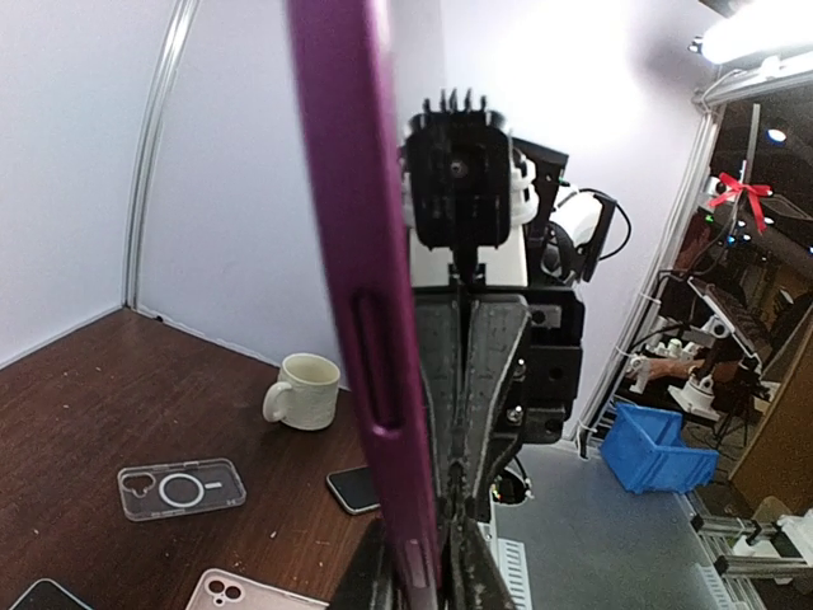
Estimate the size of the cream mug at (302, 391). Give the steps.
Physical span ≈ 11.9 cm
Edges: (294, 428), (312, 355)
Span in the image = √((312 - 294)² + (428 - 355)²) = 75 px
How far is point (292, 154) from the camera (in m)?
0.713
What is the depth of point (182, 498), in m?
0.418
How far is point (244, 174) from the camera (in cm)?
73.2
